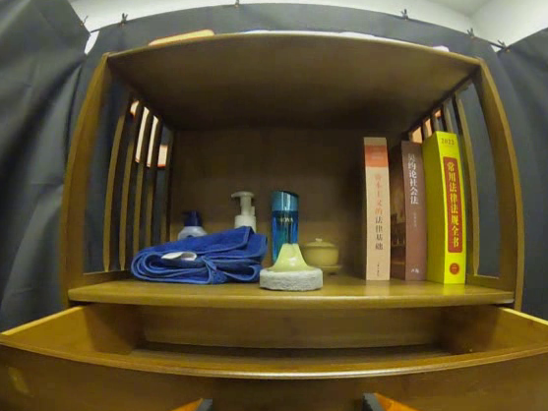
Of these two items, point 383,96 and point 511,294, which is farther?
point 383,96

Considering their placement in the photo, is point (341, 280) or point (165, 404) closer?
point (165, 404)

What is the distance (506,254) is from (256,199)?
50.9cm

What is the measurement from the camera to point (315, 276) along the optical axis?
1.200ft

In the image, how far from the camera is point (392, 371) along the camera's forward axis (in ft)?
0.45

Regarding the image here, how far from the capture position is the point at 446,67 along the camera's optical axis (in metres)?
0.42

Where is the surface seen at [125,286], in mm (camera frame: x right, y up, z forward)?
(-198, -113, 381)

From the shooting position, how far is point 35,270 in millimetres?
819

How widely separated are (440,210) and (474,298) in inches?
7.85

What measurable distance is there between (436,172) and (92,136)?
1.722 feet

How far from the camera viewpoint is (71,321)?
28.6cm

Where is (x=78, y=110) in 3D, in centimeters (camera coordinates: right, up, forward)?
(-80.8, 51.6, 113.0)

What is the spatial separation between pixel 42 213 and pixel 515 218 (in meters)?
1.23

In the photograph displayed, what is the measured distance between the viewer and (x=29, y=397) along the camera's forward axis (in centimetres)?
14.0

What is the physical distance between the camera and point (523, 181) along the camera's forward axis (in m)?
1.02

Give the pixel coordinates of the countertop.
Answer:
(290, 292)

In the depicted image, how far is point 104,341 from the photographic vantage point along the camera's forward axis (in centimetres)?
34.6

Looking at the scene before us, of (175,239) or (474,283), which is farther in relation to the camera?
(175,239)
